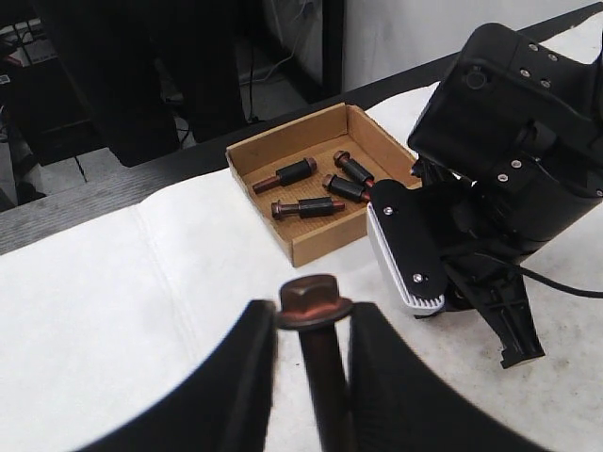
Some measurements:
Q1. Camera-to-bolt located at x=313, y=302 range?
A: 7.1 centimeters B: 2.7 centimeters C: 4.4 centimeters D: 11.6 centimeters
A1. D

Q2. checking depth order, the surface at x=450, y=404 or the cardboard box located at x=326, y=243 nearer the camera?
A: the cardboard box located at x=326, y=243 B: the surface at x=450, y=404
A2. B

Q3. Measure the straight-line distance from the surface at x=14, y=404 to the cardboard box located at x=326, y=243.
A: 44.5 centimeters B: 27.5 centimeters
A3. B

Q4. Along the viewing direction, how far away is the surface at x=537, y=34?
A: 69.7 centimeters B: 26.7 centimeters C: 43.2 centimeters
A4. A

